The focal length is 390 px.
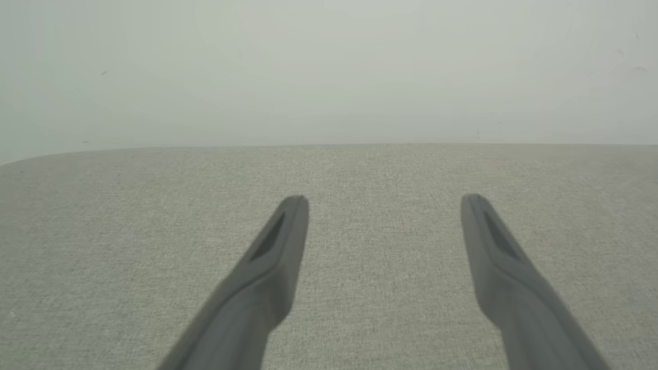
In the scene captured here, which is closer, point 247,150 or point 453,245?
point 453,245

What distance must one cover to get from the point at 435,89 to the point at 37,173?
52.9cm

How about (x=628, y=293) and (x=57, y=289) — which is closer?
(x=628, y=293)

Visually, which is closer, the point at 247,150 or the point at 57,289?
the point at 57,289

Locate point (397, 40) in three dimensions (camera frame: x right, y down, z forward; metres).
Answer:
(0.104, -0.224, 0.584)

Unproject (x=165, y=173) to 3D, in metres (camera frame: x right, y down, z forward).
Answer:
(-0.168, -0.012, 0.437)

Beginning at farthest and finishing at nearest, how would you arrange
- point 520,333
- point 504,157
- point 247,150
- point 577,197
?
1. point 247,150
2. point 504,157
3. point 577,197
4. point 520,333

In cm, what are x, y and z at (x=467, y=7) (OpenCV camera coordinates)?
(20.6, -26.9, 55.4)

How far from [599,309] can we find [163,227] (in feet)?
1.113

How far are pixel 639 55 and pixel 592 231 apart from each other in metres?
0.483

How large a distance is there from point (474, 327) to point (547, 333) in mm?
196

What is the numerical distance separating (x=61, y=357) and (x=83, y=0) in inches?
20.49

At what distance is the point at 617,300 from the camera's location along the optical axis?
241mm

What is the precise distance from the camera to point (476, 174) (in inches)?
15.57

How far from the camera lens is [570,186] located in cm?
36.7

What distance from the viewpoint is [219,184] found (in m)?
0.410

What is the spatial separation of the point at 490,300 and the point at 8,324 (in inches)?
12.12

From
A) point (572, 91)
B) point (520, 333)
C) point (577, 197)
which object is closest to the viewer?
point (520, 333)

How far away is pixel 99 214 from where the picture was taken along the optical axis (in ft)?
1.222

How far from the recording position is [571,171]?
0.395m

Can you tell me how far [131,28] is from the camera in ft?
1.961

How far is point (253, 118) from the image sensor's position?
66.3cm

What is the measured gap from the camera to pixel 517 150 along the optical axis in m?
0.454
